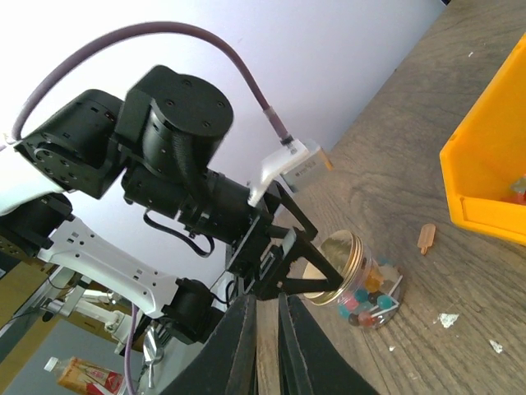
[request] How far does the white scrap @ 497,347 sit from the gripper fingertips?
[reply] roughly 219mm
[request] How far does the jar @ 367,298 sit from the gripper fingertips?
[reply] roughly 260mm
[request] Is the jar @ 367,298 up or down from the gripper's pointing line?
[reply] down
